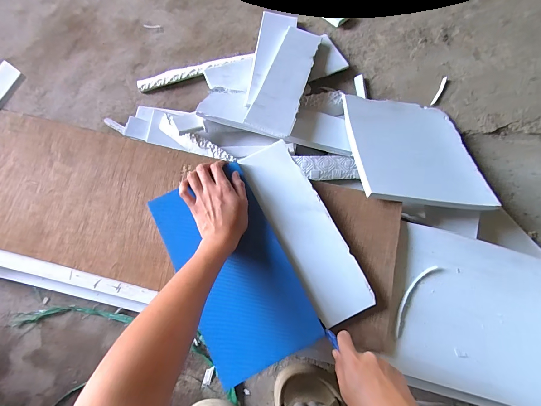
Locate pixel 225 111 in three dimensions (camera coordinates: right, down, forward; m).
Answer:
(-0.078, -0.160, 0.516)

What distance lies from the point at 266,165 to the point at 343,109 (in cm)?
21.3

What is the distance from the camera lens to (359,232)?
17.94 inches

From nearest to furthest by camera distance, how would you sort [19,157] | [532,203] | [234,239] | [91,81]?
[234,239], [19,157], [532,203], [91,81]

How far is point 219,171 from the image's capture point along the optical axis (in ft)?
1.429

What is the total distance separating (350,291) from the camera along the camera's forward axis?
0.418 m

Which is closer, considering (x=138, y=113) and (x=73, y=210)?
(x=73, y=210)

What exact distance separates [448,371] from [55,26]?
104.3cm

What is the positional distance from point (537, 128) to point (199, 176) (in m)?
0.676

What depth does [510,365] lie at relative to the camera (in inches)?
16.45

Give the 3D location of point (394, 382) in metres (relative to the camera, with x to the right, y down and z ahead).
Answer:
(0.133, 0.193, 0.316)

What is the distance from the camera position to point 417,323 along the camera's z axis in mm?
431

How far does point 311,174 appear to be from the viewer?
1.732 feet

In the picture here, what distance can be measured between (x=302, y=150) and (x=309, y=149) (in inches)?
0.49

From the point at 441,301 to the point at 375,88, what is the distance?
426 mm

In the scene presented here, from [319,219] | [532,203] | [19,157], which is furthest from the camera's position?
[532,203]

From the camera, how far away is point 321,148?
1.726ft

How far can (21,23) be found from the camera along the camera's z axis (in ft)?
2.323

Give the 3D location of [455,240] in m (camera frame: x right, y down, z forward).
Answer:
(0.293, 0.059, 0.467)

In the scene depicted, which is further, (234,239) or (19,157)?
(19,157)

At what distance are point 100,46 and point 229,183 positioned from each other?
52.5 centimetres

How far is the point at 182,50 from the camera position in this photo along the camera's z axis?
2.166 ft

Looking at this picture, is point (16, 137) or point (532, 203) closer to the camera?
point (16, 137)
